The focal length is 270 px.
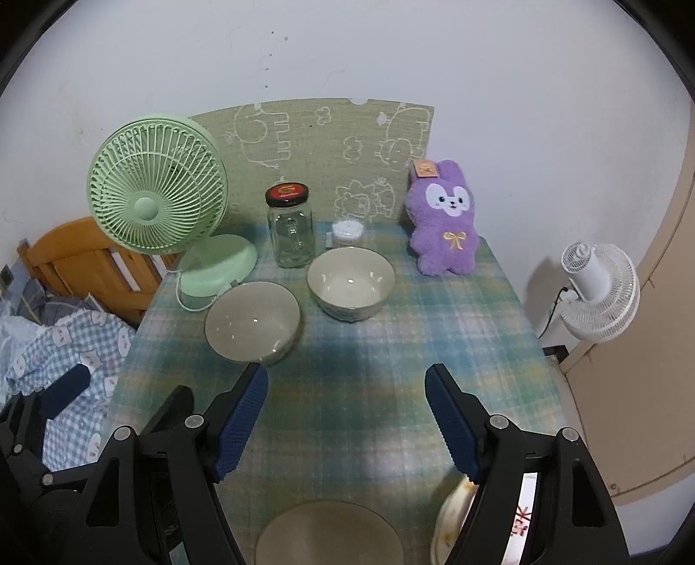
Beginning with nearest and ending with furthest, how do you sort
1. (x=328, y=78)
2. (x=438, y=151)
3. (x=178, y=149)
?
(x=178, y=149)
(x=328, y=78)
(x=438, y=151)

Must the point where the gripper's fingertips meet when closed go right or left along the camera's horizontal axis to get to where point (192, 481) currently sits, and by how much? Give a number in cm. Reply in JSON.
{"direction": "left", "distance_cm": 4.1}

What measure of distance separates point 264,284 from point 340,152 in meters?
0.29

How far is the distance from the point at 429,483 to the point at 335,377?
181 mm

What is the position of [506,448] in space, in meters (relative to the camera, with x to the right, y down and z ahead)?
(0.047, 0.044, 0.059)

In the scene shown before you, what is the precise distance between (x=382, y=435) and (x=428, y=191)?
393 millimetres

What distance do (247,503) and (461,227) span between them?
1.698 ft

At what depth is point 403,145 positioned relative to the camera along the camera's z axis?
0.44 m

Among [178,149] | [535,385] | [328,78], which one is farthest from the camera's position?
[328,78]

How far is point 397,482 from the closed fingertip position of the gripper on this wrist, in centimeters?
21.4

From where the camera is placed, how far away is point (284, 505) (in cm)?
22.3

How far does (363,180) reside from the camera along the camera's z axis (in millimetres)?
496

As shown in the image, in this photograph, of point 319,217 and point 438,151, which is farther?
point 319,217

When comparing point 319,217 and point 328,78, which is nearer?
point 328,78

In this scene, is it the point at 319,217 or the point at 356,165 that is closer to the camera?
the point at 356,165

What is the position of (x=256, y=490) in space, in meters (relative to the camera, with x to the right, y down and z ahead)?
(-0.100, 0.217, 0.232)

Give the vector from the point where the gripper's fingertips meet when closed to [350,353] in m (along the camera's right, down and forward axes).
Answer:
(0.005, 0.040, 0.234)

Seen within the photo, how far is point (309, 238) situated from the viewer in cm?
44.4

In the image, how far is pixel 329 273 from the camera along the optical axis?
0.40 metres

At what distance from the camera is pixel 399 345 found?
37.3cm

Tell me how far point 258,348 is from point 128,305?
70.3 cm

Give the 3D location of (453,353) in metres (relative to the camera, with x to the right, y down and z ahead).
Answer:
(0.156, 0.082, 0.361)

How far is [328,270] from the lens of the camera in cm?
40.1

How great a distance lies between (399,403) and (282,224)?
0.31 meters

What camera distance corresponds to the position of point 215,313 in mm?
324

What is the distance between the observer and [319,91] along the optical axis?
0.36 metres

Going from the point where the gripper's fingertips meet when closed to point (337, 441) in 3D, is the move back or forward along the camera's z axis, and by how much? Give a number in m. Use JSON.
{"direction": "forward", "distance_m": 0.151}
